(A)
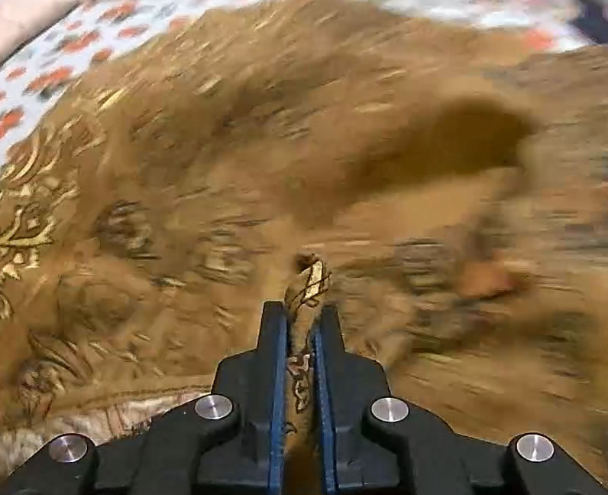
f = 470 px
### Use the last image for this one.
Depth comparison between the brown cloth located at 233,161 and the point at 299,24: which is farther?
point at 299,24

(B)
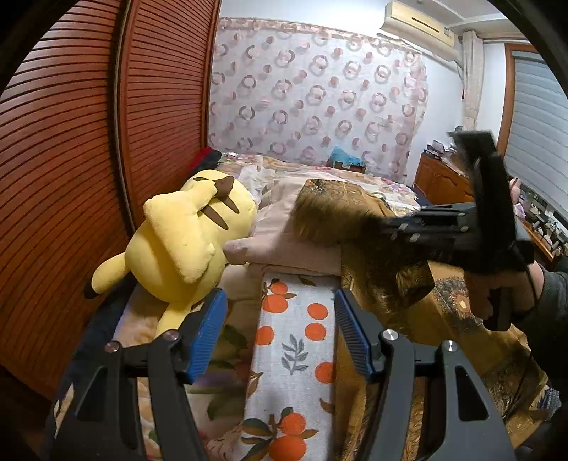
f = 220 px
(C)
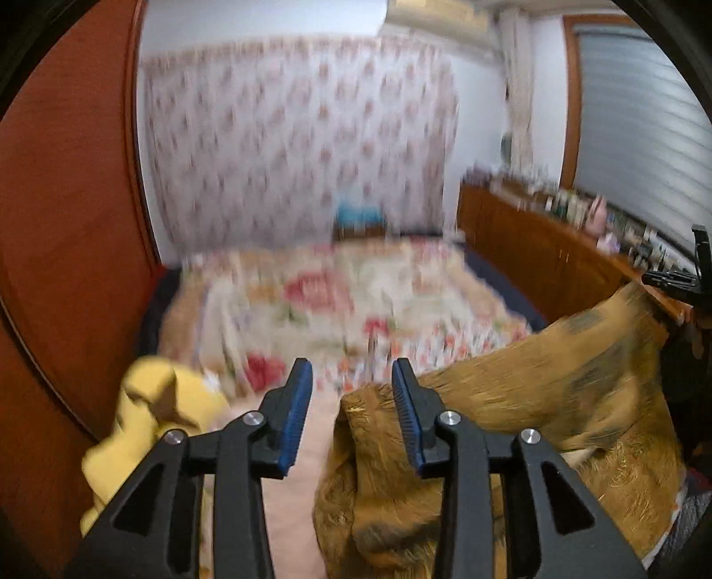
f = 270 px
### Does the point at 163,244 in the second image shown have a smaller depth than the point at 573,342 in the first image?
No

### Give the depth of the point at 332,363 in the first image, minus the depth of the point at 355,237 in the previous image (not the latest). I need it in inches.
-5.5

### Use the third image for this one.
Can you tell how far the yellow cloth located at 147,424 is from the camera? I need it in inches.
11.3

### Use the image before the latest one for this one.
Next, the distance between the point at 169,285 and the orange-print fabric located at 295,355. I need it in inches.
12.6

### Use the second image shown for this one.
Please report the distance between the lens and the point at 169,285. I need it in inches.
15.0

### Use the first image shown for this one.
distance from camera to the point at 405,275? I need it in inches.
6.5

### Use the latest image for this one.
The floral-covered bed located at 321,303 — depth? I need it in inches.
38.4

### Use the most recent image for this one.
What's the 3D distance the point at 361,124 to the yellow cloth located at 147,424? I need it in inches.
77.2

